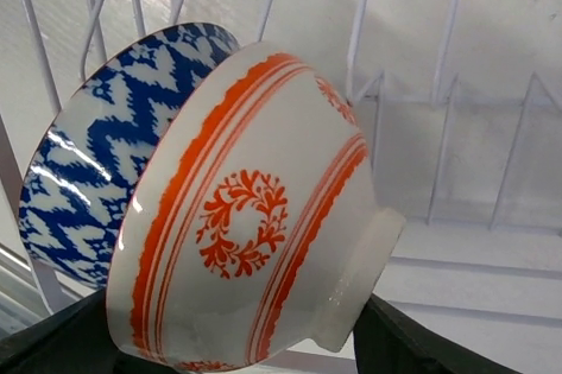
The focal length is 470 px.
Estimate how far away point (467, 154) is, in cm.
23.2
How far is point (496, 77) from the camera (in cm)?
21.0
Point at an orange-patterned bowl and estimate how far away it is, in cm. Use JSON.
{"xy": [257, 238], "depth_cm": 11.6}
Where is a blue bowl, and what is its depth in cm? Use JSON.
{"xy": [90, 159], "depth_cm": 13.7}
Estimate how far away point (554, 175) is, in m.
0.23
